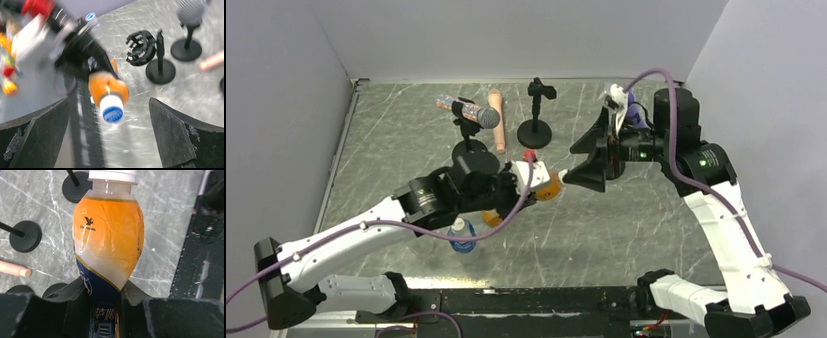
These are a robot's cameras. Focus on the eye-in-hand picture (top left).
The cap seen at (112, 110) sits 0.8 inches from the gripper's fingertips.
